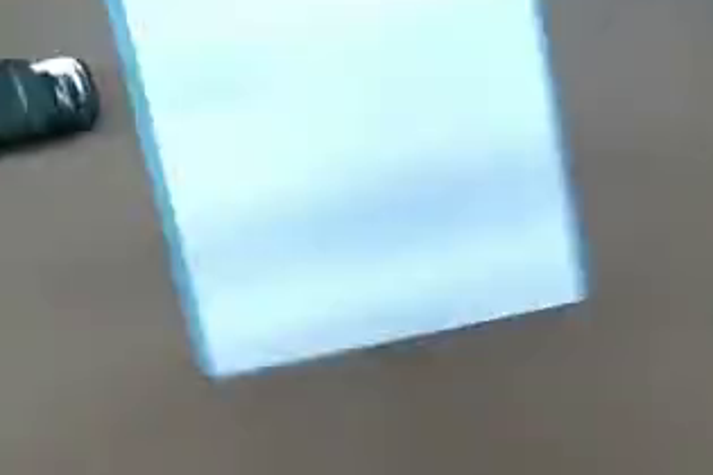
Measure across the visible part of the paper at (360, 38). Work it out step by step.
Actual size ≈ 22.2 cm
Edge pixels: (126, 89), (538, 0)
Apparent size = √((538 - 126)² + (89 - 0)²) = 422 px
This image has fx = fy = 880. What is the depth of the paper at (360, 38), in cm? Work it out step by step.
Depth = focal length × actual size / apparent size = 880 × 22.2 / 422 = 46.3 cm
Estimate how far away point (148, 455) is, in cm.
50.9
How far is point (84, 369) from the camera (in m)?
0.50
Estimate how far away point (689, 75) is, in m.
0.47
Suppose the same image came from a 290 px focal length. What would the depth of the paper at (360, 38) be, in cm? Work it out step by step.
Depth = focal length × actual size / apparent size = 290 × 22.2 / 422 = 15.3 cm
